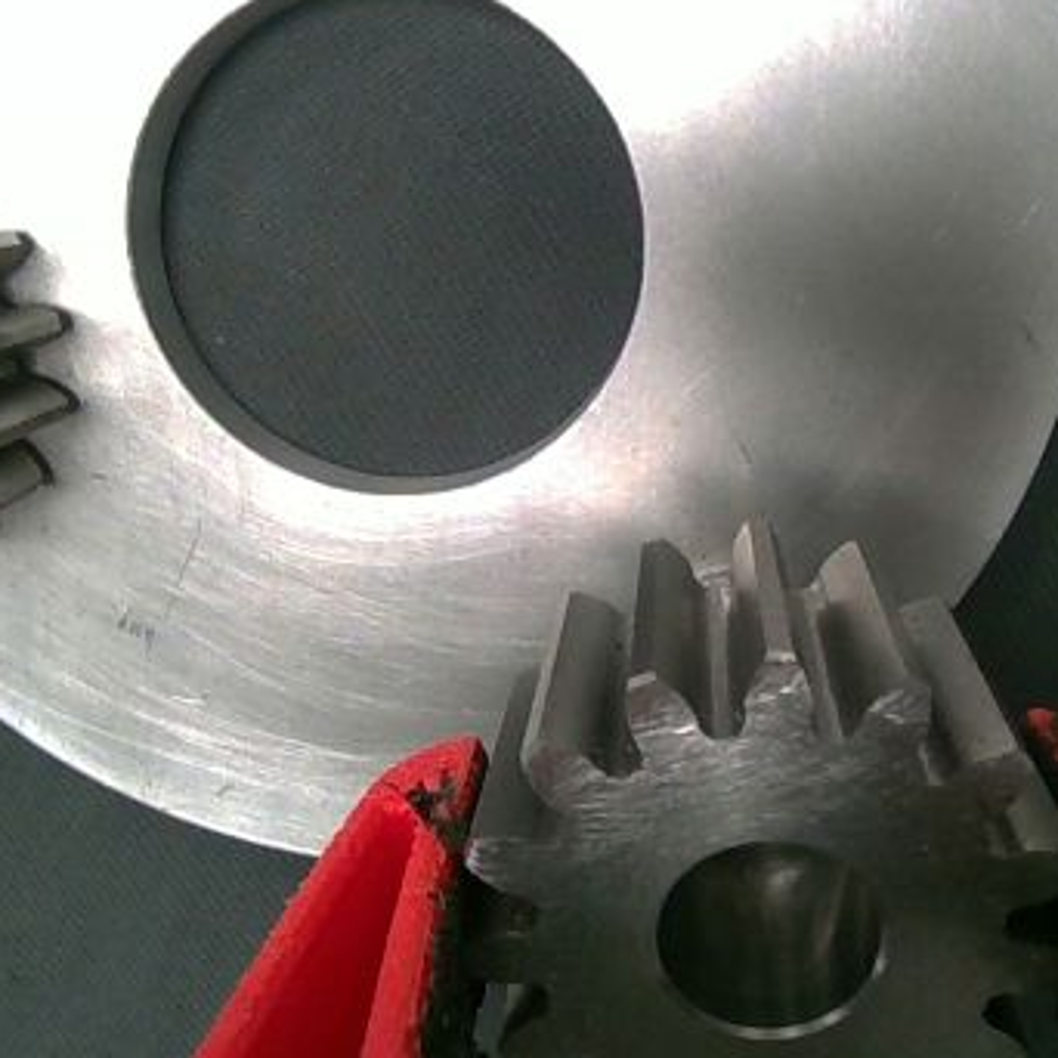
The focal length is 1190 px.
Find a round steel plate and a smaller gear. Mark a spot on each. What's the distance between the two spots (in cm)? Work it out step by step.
Round steel plate: at (883, 184), depth: about 11.4 cm
Smaller gear: at (768, 926), depth: about 8.3 cm
Difference across the image: about 6.0 cm
Depth difference = 11.4 - 8.3 = 3.1 cm
Distance = sqrt(difference across the image^2 + depth difference^2) = sqrt(6.0^2 + 3.1^2) = 6.8 cm
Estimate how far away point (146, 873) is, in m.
0.141
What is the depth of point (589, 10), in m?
0.110
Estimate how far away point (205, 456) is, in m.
0.121
